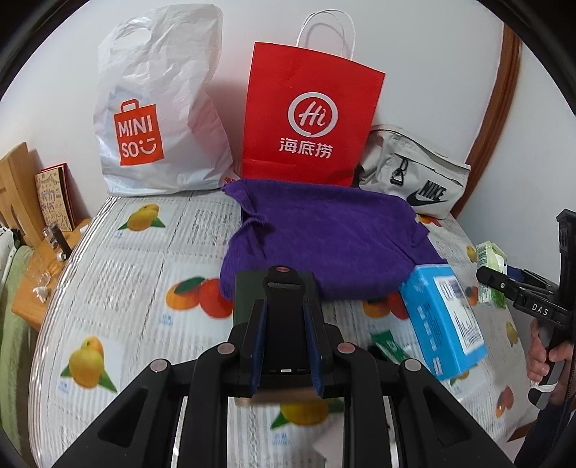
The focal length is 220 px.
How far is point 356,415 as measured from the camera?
44 millimetres

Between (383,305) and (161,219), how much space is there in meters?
0.35

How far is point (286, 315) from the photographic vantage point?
0.367ft

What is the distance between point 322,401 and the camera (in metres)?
0.18

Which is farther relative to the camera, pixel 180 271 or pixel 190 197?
pixel 190 197

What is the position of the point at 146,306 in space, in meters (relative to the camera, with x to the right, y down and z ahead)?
(-0.160, 0.066, 0.214)

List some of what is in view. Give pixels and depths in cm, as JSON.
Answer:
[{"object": "fruit-print tablecloth", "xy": [144, 273], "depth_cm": 24.2}, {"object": "red paper bag", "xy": [309, 119], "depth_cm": 32.9}, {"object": "small green packet", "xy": [387, 342], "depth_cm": 24.0}, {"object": "white Miniso bag", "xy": [157, 119], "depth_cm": 22.5}, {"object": "purple towel", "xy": [323, 241], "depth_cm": 33.4}, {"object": "blue tissue pack", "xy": [447, 324], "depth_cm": 20.1}]

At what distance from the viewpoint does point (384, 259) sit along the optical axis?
12.91 inches

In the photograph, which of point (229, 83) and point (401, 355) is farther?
point (229, 83)

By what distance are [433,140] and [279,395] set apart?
703 mm

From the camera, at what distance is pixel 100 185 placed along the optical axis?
1.462ft

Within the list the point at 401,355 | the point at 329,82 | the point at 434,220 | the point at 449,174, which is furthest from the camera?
the point at 434,220

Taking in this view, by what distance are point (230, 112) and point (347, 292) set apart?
41.4cm

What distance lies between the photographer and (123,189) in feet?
1.03

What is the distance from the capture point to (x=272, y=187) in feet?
1.21

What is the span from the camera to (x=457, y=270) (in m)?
0.37

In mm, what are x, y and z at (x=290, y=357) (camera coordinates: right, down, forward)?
(3, 49, 93)

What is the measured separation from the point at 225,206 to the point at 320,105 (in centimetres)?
23.8
